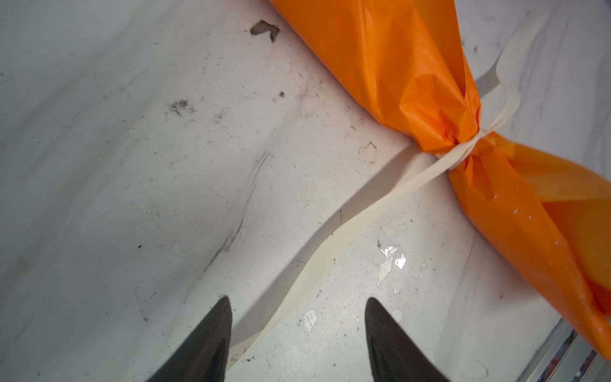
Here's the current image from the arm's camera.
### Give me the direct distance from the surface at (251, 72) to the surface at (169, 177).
5 inches.

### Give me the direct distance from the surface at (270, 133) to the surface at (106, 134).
6 inches.

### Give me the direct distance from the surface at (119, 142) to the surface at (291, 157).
6 inches.

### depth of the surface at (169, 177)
8 inches.

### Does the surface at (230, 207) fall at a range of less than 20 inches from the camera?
Yep.

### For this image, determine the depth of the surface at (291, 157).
9 inches.

